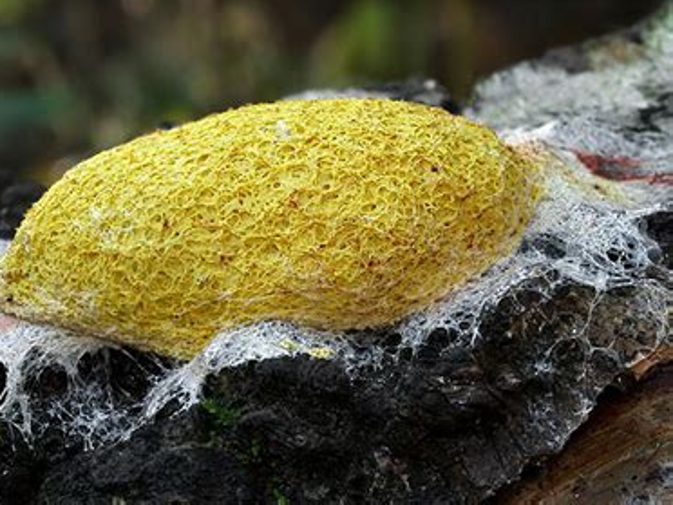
- length of the yellow slime mold: 62 mm
- the yellow slime mold distance from lens: 196 mm
